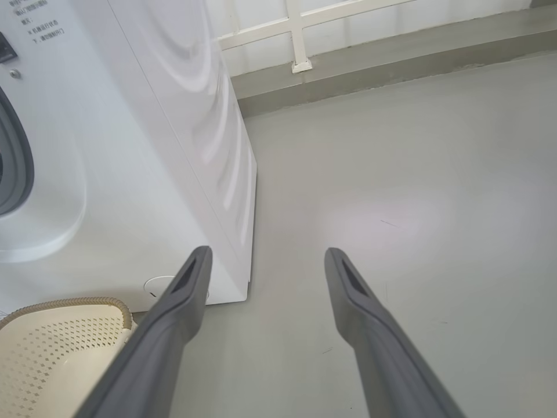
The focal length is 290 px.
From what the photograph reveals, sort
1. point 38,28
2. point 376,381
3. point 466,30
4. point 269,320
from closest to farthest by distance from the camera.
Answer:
point 376,381 → point 38,28 → point 269,320 → point 466,30

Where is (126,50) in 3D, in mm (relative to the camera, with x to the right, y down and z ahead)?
(-134, -140, 238)

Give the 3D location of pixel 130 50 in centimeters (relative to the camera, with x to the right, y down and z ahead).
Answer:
(-13.3, -14.4, 24.5)

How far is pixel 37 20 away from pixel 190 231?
0.239m

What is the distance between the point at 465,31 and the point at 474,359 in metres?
1.016

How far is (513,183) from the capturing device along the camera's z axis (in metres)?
0.544

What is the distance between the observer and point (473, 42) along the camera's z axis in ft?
2.836

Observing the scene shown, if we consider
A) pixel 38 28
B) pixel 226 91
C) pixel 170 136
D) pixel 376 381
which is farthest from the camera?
pixel 226 91

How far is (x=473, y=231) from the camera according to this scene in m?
0.491

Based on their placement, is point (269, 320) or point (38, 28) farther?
point (269, 320)

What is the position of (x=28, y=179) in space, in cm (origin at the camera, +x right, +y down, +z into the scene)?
(-29.4, -3.5, 30.8)

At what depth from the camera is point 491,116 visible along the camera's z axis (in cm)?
70.4

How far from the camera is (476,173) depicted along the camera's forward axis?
1.915ft

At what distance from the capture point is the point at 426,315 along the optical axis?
0.411 m

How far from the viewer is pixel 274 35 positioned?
2.924 feet

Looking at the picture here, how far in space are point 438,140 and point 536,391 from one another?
521mm

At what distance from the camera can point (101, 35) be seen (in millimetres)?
209

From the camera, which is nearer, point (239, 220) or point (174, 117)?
point (174, 117)

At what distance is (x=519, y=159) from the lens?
580mm

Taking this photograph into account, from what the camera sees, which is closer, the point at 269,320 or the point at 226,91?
the point at 269,320

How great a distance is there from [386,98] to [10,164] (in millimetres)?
898

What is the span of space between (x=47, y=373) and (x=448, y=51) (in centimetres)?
126.5

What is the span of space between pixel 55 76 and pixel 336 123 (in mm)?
727
